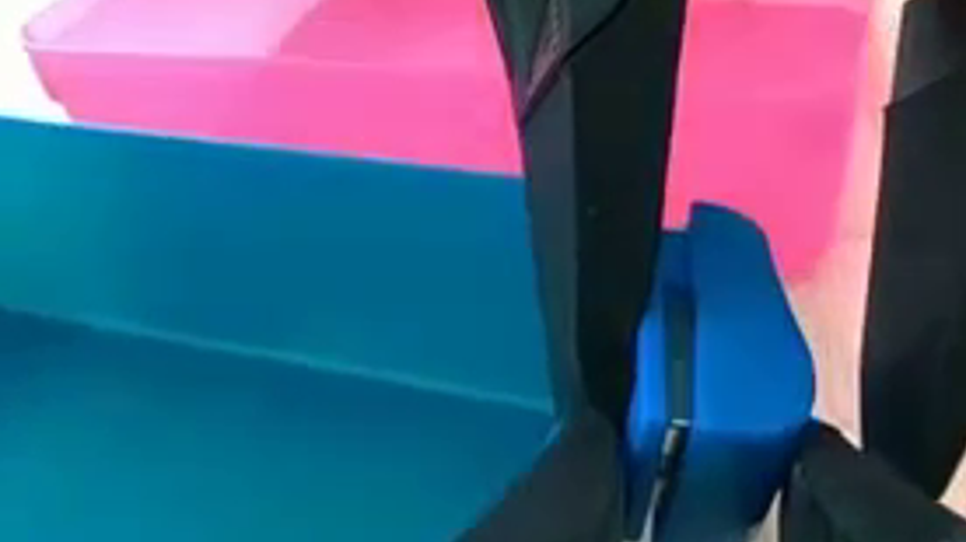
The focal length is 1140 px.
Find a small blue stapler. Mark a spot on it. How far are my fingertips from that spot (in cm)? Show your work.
Where the fingertips would meet: at (702, 472), depth ≈ 11.0 cm
Small blue stapler: at (719, 375), depth ≈ 10.3 cm
Ahead = object depth - fingertip depth = 10.3 - 11.0 = -0.7 cm
Right of the fingertips ≈ 0.1 cm
Down from the fingertips ≈ -1.0 cm
Distance = √(ahead² + right² + down²) = √((-0.7)² + 0.1² + (-1.0)²) = 1.2 cm
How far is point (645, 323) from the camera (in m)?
0.11
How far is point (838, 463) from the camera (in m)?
0.10
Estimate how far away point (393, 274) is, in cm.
27.9
